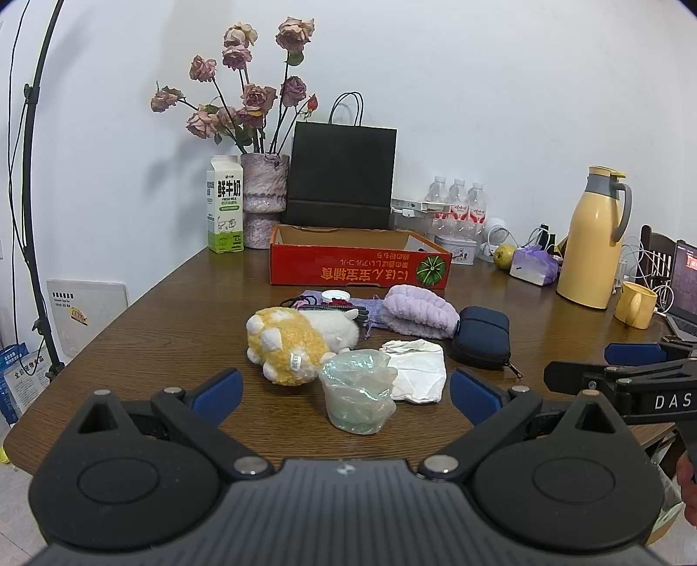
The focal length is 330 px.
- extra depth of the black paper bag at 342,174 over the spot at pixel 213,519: 72 cm
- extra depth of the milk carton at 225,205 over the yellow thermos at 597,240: 17 cm
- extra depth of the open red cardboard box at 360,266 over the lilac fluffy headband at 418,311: 17 cm
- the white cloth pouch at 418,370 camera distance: 31 cm
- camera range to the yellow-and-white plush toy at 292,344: 25 cm
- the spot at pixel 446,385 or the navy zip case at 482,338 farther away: the navy zip case at 482,338
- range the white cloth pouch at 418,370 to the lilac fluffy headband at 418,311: 9 cm
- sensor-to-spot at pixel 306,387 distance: 29 cm
